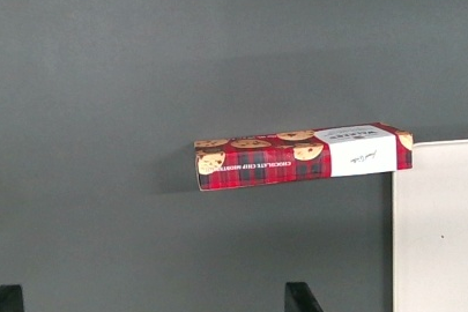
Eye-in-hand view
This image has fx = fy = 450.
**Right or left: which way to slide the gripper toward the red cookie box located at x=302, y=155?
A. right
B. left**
A

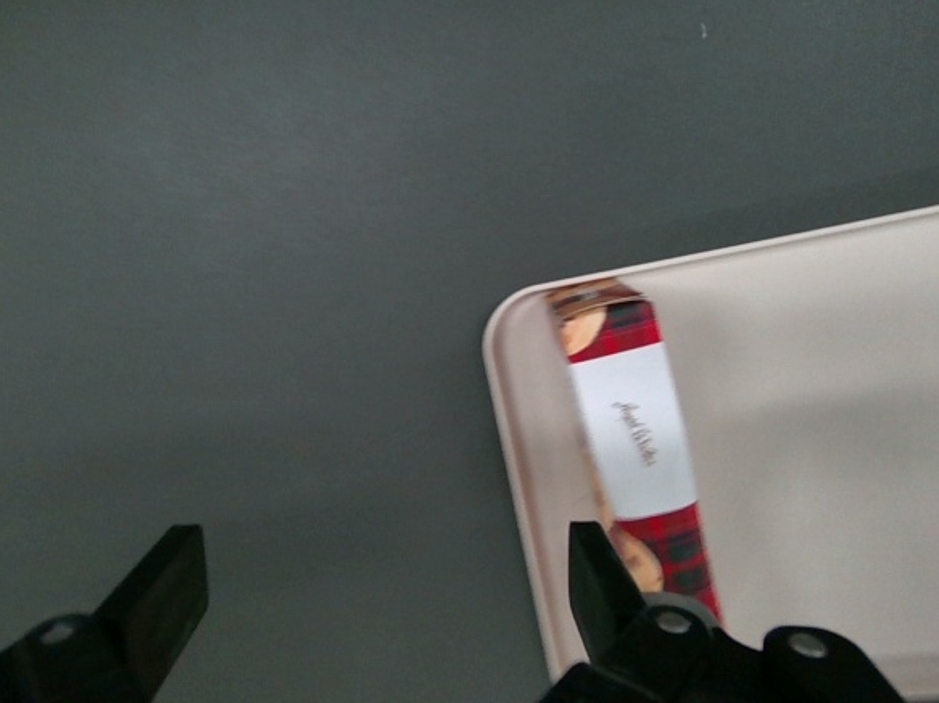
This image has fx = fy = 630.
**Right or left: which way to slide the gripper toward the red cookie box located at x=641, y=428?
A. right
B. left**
A

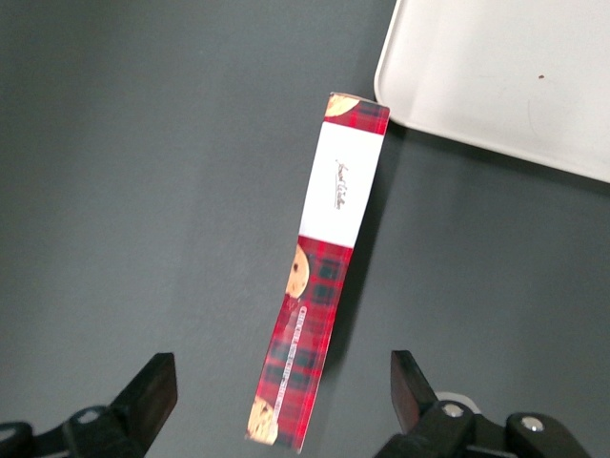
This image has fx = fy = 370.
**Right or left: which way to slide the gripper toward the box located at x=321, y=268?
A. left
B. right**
B

